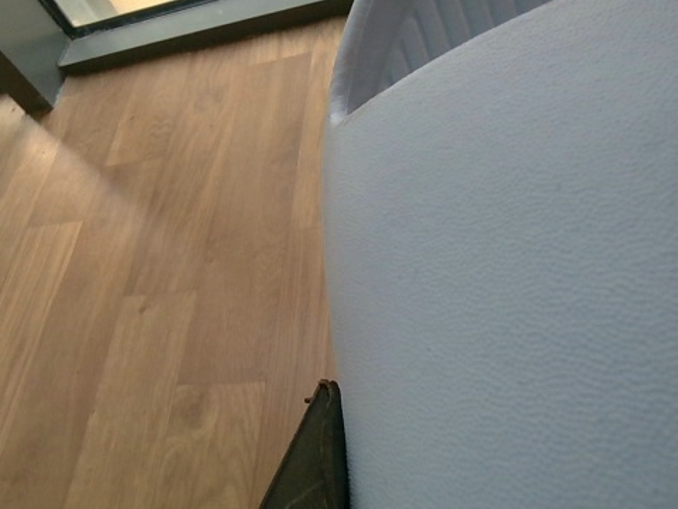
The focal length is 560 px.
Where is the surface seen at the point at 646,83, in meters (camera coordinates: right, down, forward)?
(0.033, -0.018, 0.064)

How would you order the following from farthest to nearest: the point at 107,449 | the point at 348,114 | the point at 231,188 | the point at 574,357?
the point at 231,188
the point at 107,449
the point at 348,114
the point at 574,357

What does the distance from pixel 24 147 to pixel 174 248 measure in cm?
47.9

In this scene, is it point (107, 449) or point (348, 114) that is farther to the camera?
point (107, 449)

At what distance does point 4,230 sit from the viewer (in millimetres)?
899

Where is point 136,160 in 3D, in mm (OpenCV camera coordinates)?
(-333, -155, 906)

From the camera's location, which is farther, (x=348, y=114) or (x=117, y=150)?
(x=117, y=150)

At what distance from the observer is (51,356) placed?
2.373 feet

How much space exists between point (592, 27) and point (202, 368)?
62.7 centimetres

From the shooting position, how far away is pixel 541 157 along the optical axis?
6.6 centimetres

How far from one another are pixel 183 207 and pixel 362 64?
750 millimetres

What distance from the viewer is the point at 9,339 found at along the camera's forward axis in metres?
0.762

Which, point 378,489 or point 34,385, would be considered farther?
point 34,385

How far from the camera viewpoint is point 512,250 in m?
0.065

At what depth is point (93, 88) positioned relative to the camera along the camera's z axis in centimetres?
106.0

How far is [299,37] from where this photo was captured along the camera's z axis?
956mm

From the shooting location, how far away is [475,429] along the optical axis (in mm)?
64

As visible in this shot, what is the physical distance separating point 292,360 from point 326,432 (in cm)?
55.5

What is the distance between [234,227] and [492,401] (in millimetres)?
718

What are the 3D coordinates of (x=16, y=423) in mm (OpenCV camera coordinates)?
(-412, 216, 677)

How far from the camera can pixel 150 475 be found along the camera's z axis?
585mm

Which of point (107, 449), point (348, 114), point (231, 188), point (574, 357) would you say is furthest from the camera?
point (231, 188)
